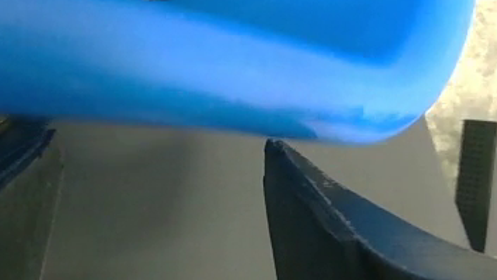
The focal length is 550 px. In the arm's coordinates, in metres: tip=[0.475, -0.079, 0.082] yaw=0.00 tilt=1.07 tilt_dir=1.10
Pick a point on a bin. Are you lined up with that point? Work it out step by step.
Bin: at (155, 45)
Going straight down, the gripper lands at: (117, 143)
Error right in the picture ≈ -0.039 m, after correcting for the viewing angle (in raw pixels, the point is right of the landing spot)
Error up in the picture ≈ 0.022 m
Picture right, in the arm's axes = (cos(yaw), sin(yaw)) = (cos(0.00), sin(0.00)) = (1.000, 0.000)
Picture up, in the arm's axes = (-sin(yaw), cos(yaw)) = (0.000, 1.000)
Move = error right * picture right + error up * picture up = -0.039 * (1.000, 0.000) + 0.022 * (0.000, 1.000) = (-0.039, 0.022) m
New position = tip + move = (0.475, -0.079) + (-0.039, 0.022) = (0.436, -0.057) m
Length of the move = sqrt((-0.039)^2 + 0.022^2) = 0.045 m
Lined up (within 0.02 m)? 0.045 >= 0.02, so no
